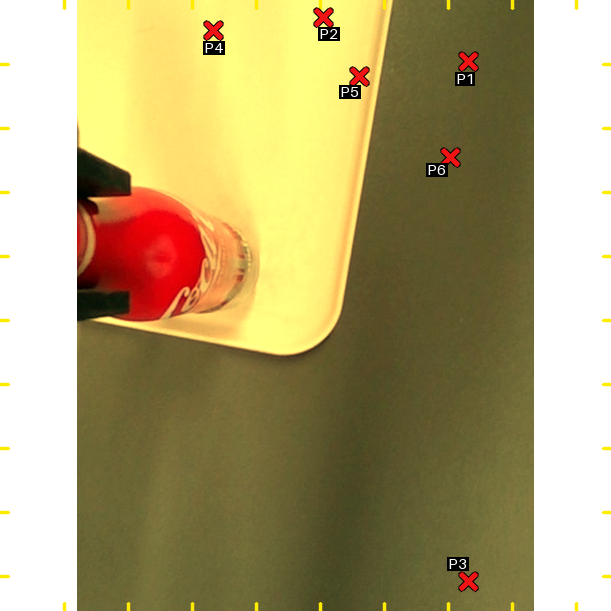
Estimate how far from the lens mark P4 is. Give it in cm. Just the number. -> 31.3
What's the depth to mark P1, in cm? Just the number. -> 31.2
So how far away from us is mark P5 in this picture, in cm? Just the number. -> 31.3
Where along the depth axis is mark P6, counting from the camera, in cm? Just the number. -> 31.6
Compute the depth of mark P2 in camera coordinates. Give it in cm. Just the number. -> 31.2
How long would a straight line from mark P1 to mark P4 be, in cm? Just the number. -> 15.8
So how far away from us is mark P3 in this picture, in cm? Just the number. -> 33.1
